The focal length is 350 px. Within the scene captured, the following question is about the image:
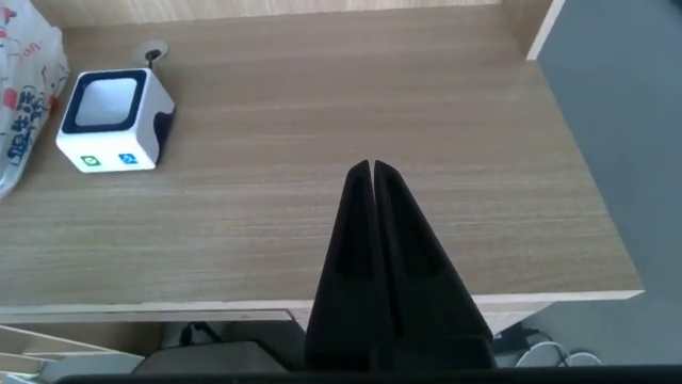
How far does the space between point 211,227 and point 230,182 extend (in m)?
0.054

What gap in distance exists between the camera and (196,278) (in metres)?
0.303

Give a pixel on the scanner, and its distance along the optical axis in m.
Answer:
[107,115], 0.367 m

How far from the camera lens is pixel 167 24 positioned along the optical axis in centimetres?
54.4

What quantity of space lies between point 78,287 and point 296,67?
353 mm

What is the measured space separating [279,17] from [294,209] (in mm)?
357

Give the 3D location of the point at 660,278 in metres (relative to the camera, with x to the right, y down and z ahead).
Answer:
(0.946, 0.265, 1.018)

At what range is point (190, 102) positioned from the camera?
438 millimetres

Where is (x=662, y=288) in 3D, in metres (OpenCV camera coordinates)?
(0.939, 0.289, 1.004)

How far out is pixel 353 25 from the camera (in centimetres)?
53.3

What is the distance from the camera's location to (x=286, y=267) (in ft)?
1.023

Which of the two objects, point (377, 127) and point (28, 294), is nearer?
point (28, 294)

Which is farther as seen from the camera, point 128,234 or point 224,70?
point 224,70

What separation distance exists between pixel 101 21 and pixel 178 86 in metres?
0.224

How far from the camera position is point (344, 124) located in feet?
1.359

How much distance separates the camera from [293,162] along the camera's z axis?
1.249 ft

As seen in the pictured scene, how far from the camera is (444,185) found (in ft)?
1.211
